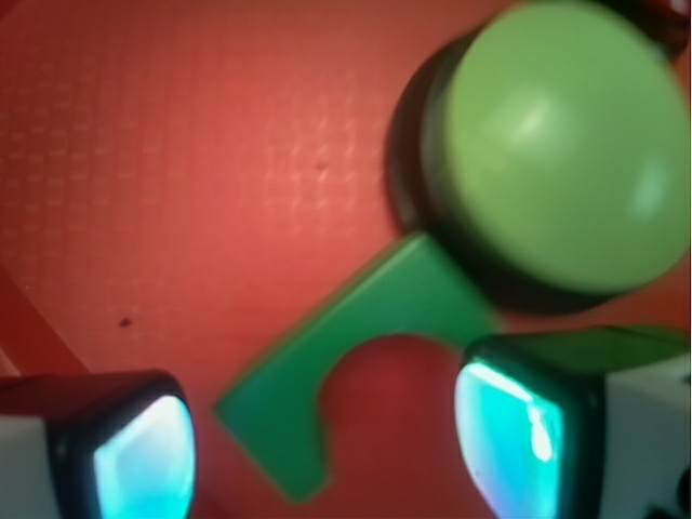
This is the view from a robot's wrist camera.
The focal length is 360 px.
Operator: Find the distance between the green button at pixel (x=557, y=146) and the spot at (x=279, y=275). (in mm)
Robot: 77 mm
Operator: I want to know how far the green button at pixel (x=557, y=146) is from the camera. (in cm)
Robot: 7.4 cm
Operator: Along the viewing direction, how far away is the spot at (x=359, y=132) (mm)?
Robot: 107 mm
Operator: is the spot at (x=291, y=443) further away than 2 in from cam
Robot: Yes
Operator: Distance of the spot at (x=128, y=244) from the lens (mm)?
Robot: 108 mm
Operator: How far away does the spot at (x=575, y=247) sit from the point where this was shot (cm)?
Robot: 7.4 cm
